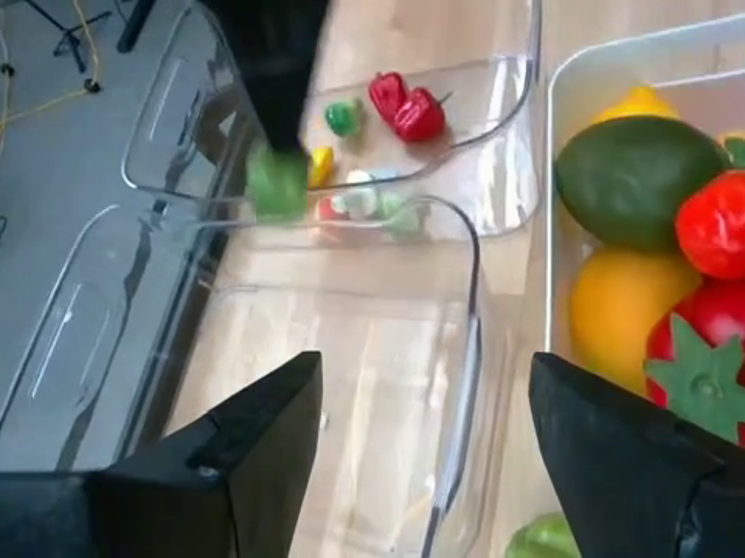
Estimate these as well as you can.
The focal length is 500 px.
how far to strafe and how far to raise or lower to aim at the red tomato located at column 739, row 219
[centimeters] right 9.7, up 2.2
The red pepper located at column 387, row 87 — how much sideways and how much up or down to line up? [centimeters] left 1.1, up 6.5
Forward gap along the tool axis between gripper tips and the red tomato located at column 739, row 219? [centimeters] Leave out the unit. 5.2
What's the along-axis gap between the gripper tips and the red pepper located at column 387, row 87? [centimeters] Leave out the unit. 28.5
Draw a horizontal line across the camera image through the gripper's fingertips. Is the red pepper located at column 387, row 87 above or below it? above
